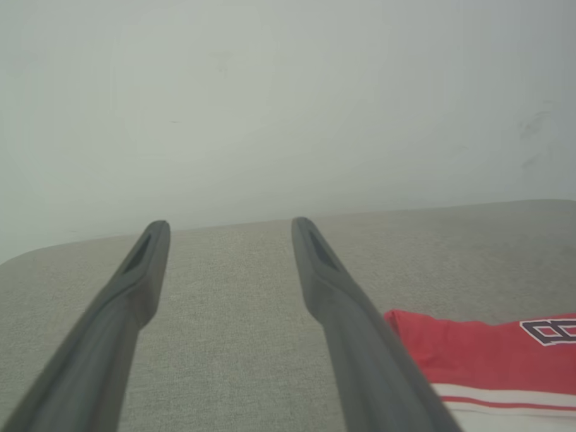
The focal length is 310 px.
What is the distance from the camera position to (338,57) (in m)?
0.632

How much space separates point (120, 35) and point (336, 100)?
44.6 centimetres

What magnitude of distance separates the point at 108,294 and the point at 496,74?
88.9 centimetres

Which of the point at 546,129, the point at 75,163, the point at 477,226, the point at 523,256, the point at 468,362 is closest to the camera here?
the point at 468,362

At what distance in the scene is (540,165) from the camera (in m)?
0.846

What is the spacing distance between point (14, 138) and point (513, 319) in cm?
85.0

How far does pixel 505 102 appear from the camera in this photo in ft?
2.467

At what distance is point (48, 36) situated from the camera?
0.495 metres

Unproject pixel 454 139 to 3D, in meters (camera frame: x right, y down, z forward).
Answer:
(0.386, -0.179, 0.763)

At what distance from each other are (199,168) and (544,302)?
0.586 metres

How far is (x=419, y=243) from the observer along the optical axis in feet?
1.519

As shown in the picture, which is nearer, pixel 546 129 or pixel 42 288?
pixel 42 288

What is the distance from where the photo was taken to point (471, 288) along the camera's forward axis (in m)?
0.371

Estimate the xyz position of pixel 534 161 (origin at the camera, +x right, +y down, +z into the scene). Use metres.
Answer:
(0.617, -0.139, 0.837)

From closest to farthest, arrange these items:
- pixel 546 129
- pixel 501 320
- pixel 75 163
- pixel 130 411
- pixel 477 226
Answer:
pixel 130 411, pixel 501 320, pixel 477 226, pixel 75 163, pixel 546 129

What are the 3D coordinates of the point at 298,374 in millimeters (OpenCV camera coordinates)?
(9, 133, 265)

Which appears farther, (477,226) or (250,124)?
(250,124)

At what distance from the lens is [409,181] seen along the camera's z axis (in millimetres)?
780

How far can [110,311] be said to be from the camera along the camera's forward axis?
65mm

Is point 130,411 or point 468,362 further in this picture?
point 468,362

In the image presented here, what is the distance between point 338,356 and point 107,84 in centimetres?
66.8

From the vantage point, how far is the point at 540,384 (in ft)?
0.852

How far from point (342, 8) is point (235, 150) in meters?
0.344
